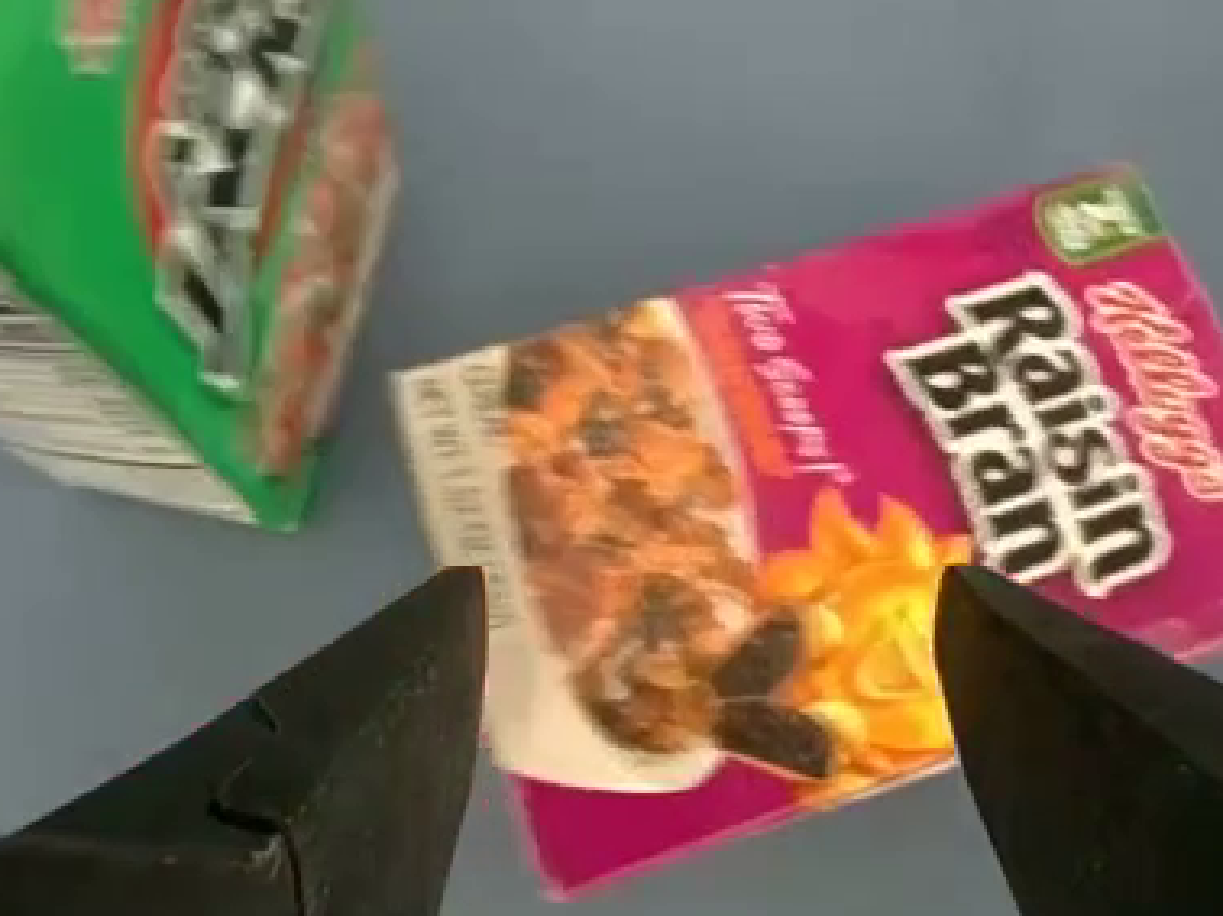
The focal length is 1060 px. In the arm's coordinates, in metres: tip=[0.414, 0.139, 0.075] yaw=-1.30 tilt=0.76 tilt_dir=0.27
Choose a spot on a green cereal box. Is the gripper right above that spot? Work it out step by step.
Green cereal box: at (1, 127)
Spot straight below the gripper: (720, 678)
Offset right in the picture ≈ -0.058 m
Offset up in the picture ≈ 0.027 m
Picture right, in the arm's axes = (cos(yaw), sin(yaw)) = (cos(-1.30), sin(-1.30)) = (0.267, -0.964)
Picture up, in the arm's axes = (-sin(yaw), cos(yaw)) = (0.964, 0.267)
Move = offset right × picture right + offset up × picture up = -0.058 × (0.267, -0.964) + 0.027 × (0.964, 0.267) = (0.011, 0.063) m
Target = tip + move = (0.414, 0.139) + (0.011, 0.063) = (0.425, 0.202) m
Length of the move = √(0.011² + 0.063²) = 0.064 m
Lined up (within 0.02 m)? 0.064 ≥ 0.02, so no
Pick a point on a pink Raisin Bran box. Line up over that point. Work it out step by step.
Pink Raisin Bran box: at (719, 464)
Spot straight below the gripper: (720, 678)
Offset right in the picture ≈ 0.000 m
Offset up in the picture ≈ 0.028 m
Picture right, in the arm's axes = (cos(yaw), sin(yaw)) = (cos(-1.30), sin(-1.30)) = (0.267, -0.964)
Picture up, in the arm's axes = (-sin(yaw), cos(yaw)) = (0.964, 0.267)
Move = offset right × picture right + offset up × picture up = 0.000 × (0.267, -0.964) + 0.028 × (0.964, 0.267) = (0.027, 0.007) m
Target = tip + move = (0.414, 0.139) + (0.027, 0.007) = (0.441, 0.146) m
Length of the move = √(0.027² + 0.007²) = 0.028 m
Lined up to begin with (within 0.02 m)? 0.028 ≥ 0.02, so no
